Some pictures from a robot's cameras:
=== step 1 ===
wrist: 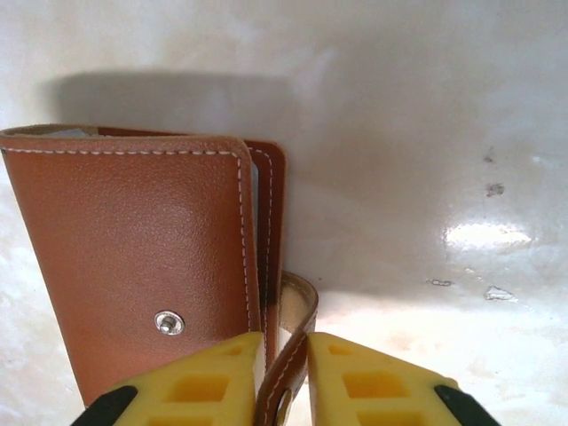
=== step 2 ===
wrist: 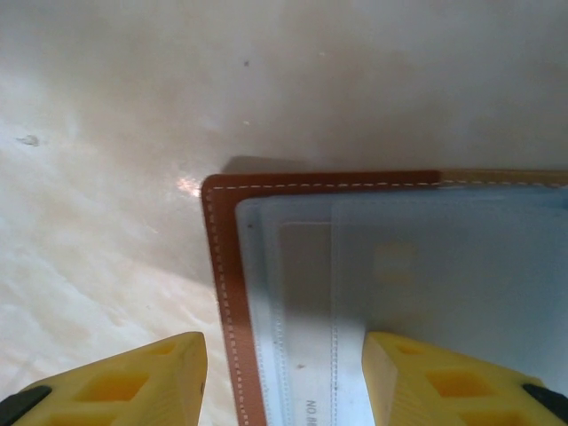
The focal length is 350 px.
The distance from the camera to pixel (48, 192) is 0.110 m.
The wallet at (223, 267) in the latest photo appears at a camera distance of 0.097 m.
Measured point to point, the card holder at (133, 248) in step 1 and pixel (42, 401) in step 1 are 0.136 m apart.
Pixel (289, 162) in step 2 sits 0.088 m from the camera.
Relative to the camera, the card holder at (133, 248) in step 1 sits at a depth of 0.092 m.
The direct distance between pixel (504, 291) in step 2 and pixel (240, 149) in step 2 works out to 0.072 m.
